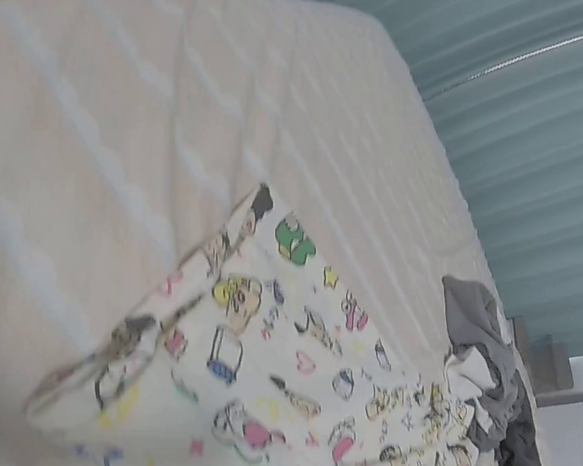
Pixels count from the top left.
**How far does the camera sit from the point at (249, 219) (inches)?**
About 11.3 inches.

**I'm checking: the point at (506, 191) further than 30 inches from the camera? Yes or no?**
yes

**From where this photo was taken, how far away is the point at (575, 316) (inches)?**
The point at (575, 316) sits about 61.5 inches away.

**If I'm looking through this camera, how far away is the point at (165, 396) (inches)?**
6.7 inches or so.

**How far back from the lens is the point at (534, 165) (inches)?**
That's 52.5 inches.

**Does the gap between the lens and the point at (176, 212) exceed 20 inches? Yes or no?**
no

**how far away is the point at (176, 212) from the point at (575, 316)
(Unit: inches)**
Just about 82.8 inches.

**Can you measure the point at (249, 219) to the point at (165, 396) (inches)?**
That's roughly 6.1 inches.

